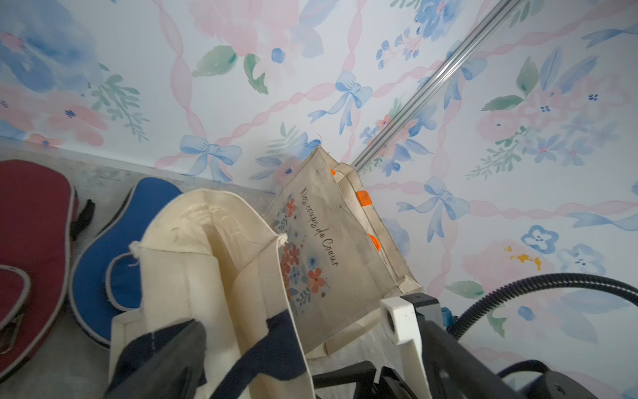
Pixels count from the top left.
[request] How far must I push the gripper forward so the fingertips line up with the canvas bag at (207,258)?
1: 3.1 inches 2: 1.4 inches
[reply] 1
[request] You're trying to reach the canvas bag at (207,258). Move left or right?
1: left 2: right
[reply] 1
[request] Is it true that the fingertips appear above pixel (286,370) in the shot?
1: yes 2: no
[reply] 1
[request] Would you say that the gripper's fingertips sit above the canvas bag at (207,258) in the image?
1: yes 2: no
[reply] 2
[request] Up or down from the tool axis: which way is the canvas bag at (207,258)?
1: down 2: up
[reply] 1
